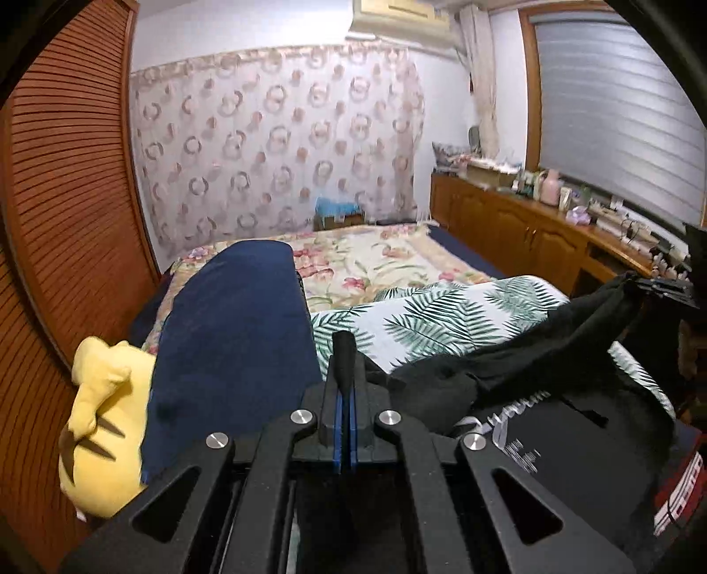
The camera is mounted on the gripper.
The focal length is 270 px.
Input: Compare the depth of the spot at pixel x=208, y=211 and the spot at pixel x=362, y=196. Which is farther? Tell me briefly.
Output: The spot at pixel x=362, y=196 is deeper.
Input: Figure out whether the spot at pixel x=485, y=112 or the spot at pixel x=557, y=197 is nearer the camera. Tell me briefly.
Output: The spot at pixel x=557, y=197, it seems.
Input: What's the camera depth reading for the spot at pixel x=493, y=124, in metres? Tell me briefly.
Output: 1.67m, roughly.
